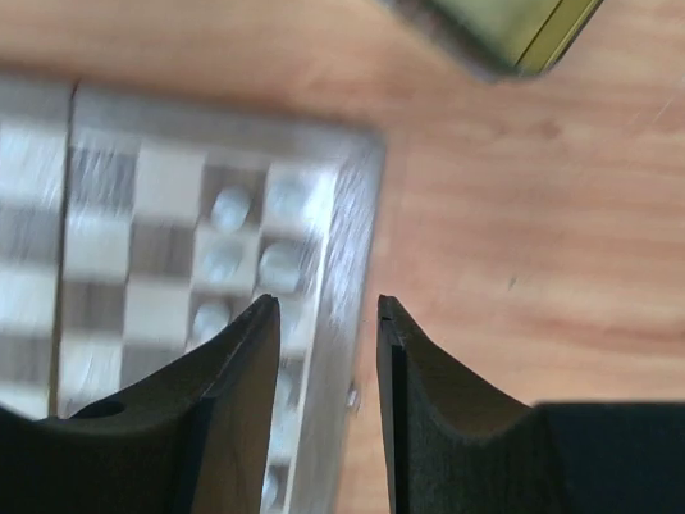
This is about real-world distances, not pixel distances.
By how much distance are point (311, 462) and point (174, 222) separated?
14.7 cm

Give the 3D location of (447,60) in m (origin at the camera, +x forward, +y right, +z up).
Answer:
(0.281, 0.055, 0.102)

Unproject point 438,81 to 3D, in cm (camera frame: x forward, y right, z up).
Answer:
(28.3, 5.0, 9.2)

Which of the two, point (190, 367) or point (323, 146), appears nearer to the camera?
point (190, 367)

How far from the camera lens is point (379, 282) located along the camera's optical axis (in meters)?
0.306

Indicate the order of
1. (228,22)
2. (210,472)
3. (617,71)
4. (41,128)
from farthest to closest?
(617,71) → (228,22) → (41,128) → (210,472)

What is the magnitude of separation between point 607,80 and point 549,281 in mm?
116

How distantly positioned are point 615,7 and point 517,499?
0.317 meters

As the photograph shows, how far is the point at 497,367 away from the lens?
0.328 metres

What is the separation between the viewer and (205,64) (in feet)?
0.878

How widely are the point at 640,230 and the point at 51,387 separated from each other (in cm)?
32.9

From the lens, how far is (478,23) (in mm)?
275

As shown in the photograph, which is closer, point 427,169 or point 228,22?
point 228,22

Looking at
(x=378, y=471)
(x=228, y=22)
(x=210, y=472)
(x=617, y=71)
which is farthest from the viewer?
(x=378, y=471)

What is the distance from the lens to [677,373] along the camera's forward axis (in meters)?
0.344

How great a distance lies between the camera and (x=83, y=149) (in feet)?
0.804

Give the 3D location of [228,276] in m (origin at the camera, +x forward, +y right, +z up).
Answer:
(0.267, -0.055, -0.009)

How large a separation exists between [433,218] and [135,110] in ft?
0.524

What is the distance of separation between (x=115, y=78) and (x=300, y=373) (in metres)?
0.172

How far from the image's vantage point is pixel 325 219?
0.268 metres

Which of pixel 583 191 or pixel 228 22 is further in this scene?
pixel 583 191

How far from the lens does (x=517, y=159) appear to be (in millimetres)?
298

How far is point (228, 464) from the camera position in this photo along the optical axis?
0.284 feet
